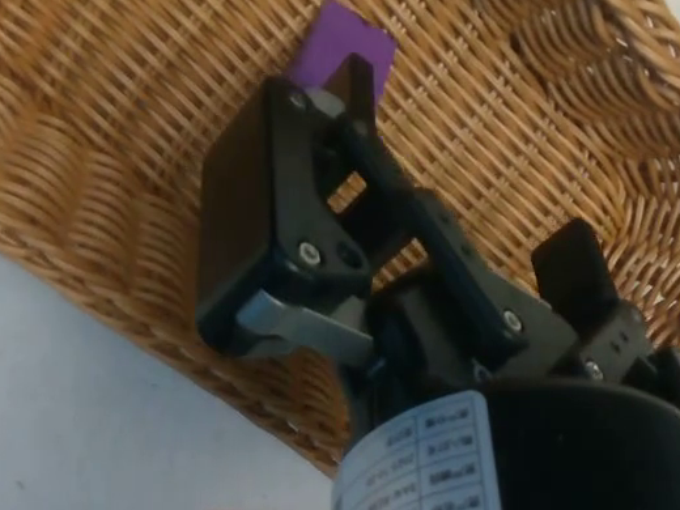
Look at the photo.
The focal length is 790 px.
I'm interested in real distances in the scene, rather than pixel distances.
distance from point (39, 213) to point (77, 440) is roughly 14.0 cm
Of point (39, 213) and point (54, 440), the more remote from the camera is point (54, 440).
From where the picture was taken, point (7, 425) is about 32.9 cm away.
